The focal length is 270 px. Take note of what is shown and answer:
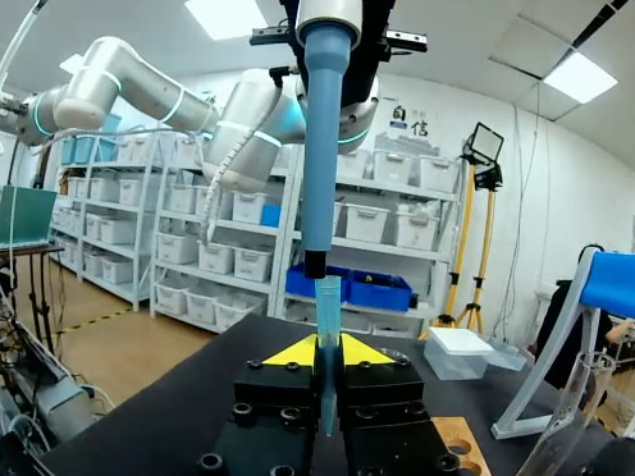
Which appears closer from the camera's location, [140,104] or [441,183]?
[140,104]

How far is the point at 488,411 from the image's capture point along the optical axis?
0.954ft

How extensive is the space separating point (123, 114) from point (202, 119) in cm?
332.7

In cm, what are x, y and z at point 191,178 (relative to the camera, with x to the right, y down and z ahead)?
(-127.7, -59.9, 247.6)

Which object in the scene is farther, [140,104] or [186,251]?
[186,251]

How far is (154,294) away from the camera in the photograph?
2.04m

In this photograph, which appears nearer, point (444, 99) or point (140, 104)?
point (140, 104)

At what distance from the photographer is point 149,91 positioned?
0.43 meters

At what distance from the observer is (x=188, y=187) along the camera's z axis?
2.03 m

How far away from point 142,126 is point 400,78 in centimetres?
269.6

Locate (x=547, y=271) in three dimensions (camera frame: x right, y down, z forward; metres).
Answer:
(2.323, 0.343, 1.990)

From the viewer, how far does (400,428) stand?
0.206 feet

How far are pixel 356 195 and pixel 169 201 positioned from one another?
163.5 cm

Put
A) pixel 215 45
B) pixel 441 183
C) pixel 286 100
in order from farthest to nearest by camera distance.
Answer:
pixel 215 45
pixel 441 183
pixel 286 100

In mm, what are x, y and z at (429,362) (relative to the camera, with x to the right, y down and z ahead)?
(226, 256, 476)

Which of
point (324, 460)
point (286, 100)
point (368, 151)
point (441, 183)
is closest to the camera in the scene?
point (324, 460)

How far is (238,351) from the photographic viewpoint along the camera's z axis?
1.491ft

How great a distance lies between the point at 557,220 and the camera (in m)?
1.97

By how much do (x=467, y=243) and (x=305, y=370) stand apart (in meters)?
2.40

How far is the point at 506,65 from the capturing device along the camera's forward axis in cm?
152.1

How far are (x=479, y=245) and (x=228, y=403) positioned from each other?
2372 millimetres

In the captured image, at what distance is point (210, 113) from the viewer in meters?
0.59

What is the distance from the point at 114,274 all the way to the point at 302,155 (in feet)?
7.29
